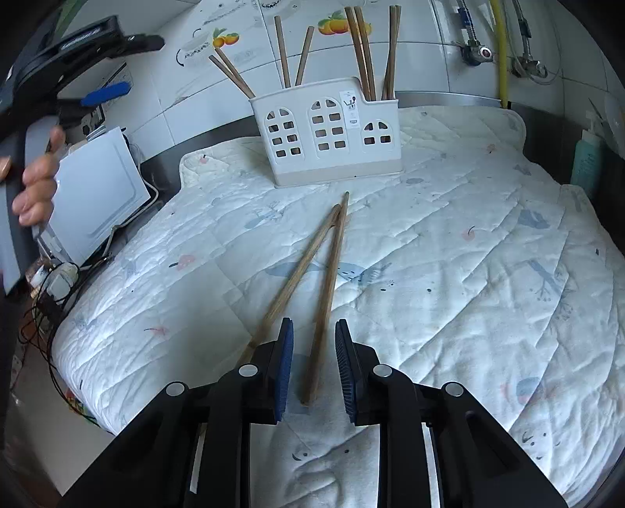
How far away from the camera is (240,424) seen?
52 millimetres

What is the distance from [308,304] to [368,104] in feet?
0.83

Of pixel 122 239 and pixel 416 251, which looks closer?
pixel 416 251

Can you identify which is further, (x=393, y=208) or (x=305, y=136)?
(x=305, y=136)

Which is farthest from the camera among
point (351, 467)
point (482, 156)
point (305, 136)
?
point (482, 156)

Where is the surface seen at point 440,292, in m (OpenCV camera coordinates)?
(0.088, 0.018, 0.147)

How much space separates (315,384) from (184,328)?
12.0 cm

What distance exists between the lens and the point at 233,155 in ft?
1.55

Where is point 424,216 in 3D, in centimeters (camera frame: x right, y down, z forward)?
(11.1, -4.8, 21.6)

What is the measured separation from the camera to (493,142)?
32.4 cm

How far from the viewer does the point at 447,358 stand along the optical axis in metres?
0.11

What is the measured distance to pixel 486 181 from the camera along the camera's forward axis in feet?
0.81

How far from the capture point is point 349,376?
3.01 inches

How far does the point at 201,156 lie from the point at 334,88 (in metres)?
0.38

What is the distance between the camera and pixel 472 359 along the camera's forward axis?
10.6 cm

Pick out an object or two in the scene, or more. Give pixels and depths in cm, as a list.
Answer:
- chopstick (328,289): 16.9 cm
- quilted cloth (449,250): 17.3 cm

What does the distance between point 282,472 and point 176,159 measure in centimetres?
68.6

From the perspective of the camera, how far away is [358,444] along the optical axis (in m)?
0.09
